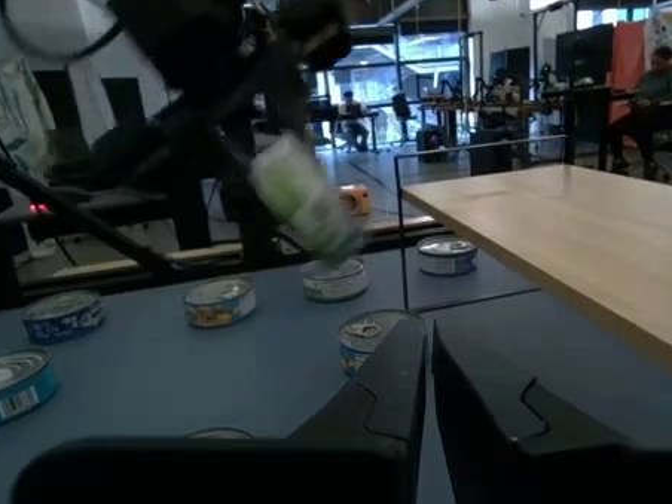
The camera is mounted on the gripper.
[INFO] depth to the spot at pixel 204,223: 112.7 cm.
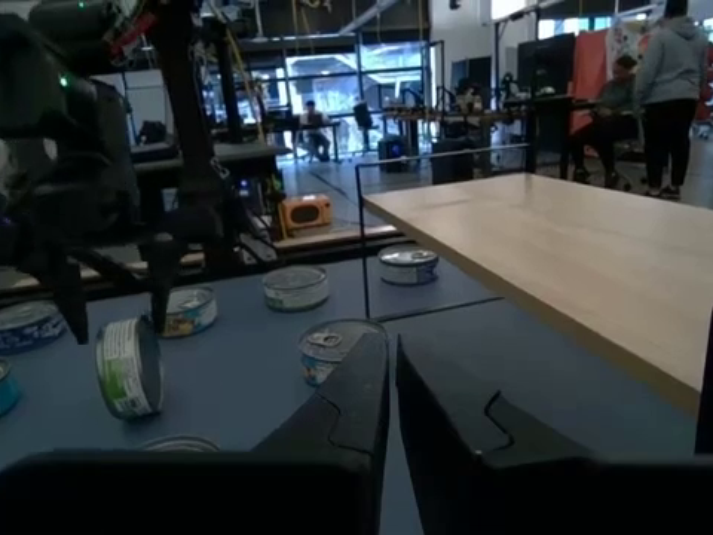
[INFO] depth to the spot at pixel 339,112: 397.5 cm.
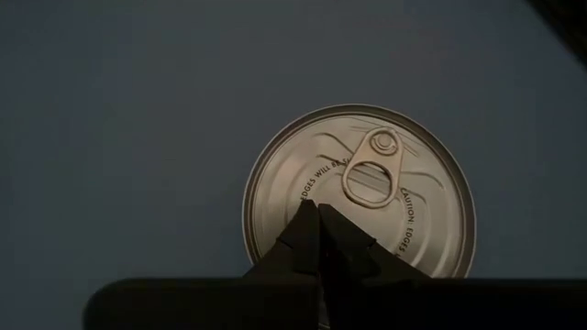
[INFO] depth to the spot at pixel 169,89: 15.6 cm.
